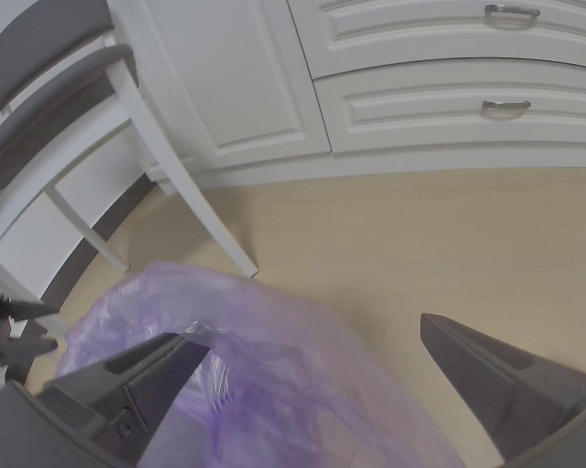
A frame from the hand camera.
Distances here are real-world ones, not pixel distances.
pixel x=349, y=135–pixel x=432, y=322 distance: 47 centimetres
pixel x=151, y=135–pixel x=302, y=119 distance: 34 centimetres
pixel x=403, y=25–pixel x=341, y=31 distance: 11 centimetres
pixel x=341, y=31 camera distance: 29 centimetres
